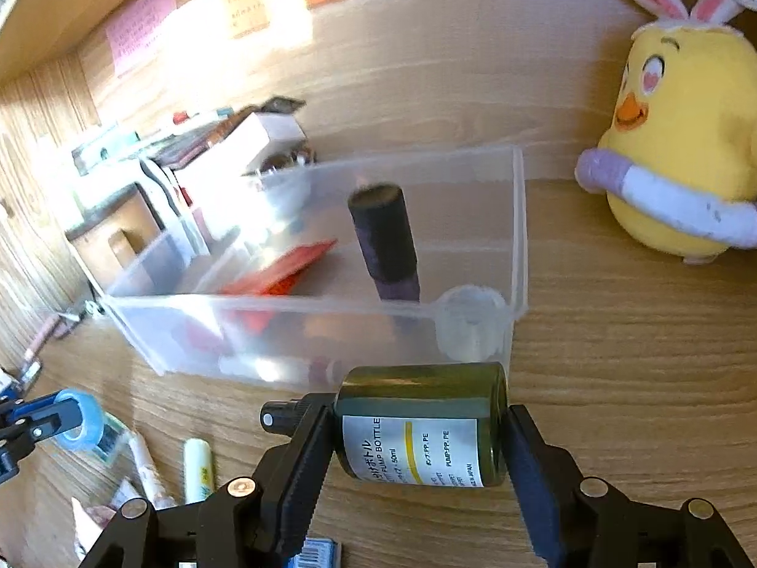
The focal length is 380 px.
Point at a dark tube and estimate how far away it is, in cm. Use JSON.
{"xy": [385, 242], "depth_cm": 17.0}
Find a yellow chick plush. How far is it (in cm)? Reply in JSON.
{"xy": [698, 140], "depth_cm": 15.2}
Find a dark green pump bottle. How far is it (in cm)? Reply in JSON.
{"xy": [422, 429], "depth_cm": 10.4}
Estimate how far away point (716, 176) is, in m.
0.154
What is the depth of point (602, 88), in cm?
26.7
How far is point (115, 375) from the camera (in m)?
0.252
